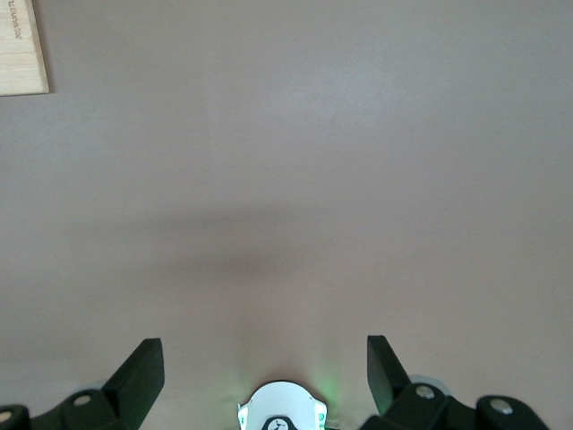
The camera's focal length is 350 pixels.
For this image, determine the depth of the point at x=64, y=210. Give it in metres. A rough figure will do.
I'd estimate 0.66 metres.
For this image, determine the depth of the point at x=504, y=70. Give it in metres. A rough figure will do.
I'd estimate 0.60 metres.
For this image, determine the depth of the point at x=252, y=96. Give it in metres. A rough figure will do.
I'd estimate 0.61 metres.
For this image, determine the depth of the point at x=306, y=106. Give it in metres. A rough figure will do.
I'd estimate 0.61 metres.
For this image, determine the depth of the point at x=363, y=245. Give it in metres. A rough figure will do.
I'd estimate 0.67 metres.
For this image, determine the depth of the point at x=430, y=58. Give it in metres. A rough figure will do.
I'd estimate 0.59 metres.
